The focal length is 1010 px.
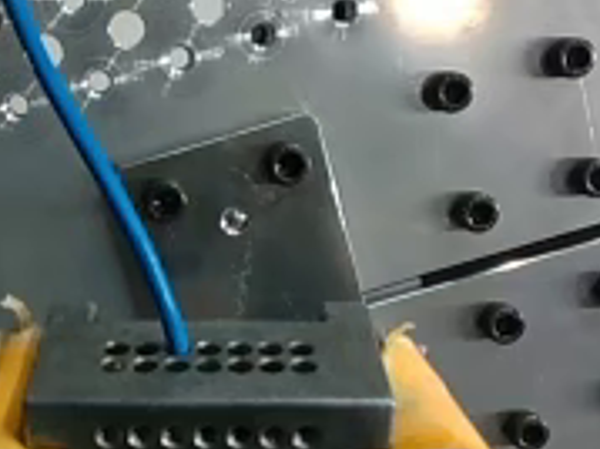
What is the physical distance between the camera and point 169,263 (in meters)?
0.239

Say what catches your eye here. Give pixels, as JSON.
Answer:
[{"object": "grey connector block", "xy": [209, 370]}, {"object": "blue cable", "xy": [55, 85]}]

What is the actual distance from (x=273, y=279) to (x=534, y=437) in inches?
3.23

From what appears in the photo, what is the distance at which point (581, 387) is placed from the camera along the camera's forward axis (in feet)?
0.884

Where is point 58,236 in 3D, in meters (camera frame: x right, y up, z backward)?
(-0.058, -0.003, -0.238)

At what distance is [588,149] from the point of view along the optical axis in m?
0.257

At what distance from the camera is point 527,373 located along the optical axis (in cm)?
26.6

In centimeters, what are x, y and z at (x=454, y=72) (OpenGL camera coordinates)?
(3.6, 3.6, -24.7)

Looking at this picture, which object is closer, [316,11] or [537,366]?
[316,11]

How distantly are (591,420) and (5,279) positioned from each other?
155 millimetres

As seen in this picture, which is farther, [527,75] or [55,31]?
[527,75]

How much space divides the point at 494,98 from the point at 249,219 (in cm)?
6.6

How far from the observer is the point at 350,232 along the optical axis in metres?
0.250

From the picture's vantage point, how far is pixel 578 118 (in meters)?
0.255

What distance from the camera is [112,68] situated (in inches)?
9.14

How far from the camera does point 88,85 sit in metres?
0.232
